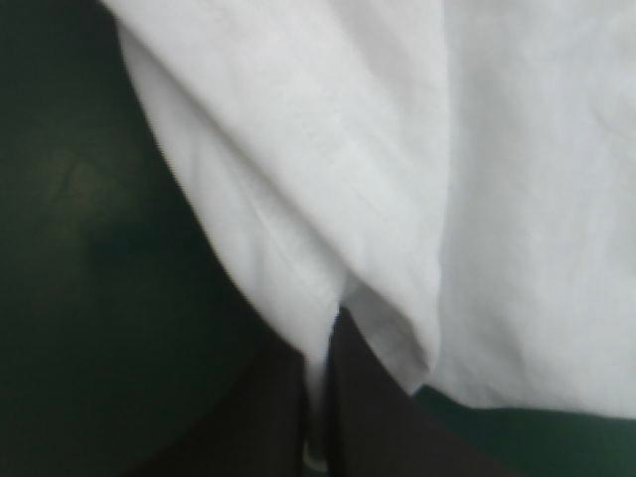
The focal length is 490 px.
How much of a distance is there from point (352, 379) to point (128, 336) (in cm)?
6.1

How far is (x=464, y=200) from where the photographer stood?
11.5 cm

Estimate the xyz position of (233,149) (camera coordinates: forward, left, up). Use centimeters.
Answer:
(9.9, 1.6, 1.3)

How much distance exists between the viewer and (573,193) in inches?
4.53

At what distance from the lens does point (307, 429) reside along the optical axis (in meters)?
0.102

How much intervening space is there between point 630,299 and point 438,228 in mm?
52

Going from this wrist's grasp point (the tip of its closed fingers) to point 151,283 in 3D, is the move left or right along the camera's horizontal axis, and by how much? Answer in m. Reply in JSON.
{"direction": "left", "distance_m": 0.039}

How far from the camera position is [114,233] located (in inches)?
4.31

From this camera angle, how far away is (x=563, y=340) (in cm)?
12.0

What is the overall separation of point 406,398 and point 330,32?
7.2 cm

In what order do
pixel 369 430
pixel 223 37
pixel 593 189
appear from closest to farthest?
pixel 369 430, pixel 223 37, pixel 593 189

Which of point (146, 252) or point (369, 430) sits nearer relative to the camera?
point (369, 430)

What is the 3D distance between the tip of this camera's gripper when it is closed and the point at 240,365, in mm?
21

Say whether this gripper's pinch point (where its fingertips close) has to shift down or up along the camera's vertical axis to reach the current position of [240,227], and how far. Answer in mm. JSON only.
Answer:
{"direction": "up", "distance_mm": 29}

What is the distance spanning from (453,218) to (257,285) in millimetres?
49

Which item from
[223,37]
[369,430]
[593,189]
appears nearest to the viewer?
[369,430]

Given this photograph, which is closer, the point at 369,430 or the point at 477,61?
the point at 369,430

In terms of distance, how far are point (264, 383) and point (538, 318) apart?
71 millimetres

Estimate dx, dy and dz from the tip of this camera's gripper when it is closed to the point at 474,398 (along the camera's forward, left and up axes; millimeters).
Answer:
(6, -39, -16)

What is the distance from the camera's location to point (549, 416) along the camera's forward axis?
132mm

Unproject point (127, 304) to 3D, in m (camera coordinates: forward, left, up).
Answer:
(0.115, 0.044, -0.021)

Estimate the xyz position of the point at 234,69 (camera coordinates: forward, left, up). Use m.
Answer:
(0.094, 0.015, 0.028)

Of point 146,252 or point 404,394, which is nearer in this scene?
point 404,394

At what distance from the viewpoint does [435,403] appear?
0.426ft

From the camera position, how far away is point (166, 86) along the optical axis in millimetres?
95

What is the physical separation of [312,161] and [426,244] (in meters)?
0.035

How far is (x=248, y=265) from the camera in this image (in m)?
0.100
